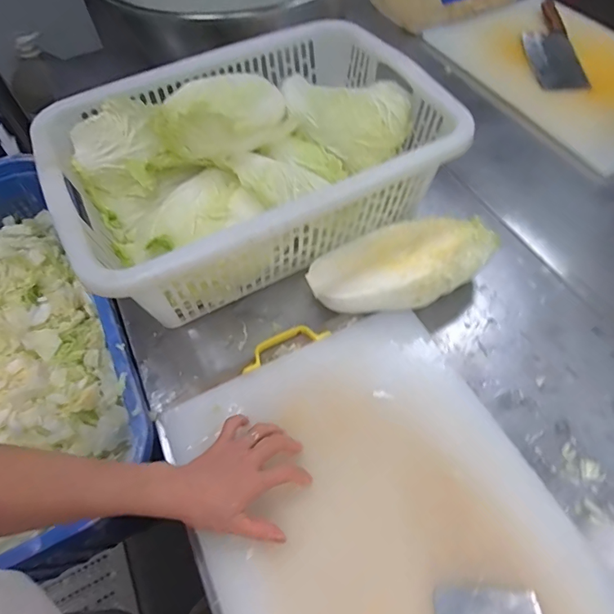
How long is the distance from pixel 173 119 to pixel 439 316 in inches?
17.70

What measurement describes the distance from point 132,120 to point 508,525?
28.73 inches

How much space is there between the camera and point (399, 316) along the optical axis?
0.570 m

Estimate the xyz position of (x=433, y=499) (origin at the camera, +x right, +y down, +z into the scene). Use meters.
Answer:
(0.143, 0.217, 0.485)

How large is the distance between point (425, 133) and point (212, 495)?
1.774 ft

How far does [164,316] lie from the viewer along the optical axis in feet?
1.874

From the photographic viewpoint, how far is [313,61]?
28.61 inches

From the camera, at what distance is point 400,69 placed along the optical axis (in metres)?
0.611

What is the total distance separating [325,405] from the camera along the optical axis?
20.35 inches

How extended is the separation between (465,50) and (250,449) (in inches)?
36.99

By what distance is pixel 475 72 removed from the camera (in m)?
0.896

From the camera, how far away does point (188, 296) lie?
540 mm

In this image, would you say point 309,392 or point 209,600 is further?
point 309,392

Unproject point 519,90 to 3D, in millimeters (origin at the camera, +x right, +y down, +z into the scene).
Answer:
(426, -436, 864)

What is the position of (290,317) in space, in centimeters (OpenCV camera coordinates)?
(-2.4, 1.6, 61.9)

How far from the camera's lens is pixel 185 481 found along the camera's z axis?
41.0cm

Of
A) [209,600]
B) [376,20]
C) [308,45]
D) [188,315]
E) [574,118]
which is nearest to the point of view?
[209,600]

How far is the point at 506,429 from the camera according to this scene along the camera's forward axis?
518 millimetres

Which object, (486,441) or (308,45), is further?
(308,45)

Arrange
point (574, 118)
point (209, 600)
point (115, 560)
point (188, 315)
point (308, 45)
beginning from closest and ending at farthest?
1. point (209, 600)
2. point (188, 315)
3. point (308, 45)
4. point (574, 118)
5. point (115, 560)

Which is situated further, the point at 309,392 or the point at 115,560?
the point at 115,560

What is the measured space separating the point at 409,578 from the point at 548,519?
16.6 cm

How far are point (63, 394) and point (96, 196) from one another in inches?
11.39
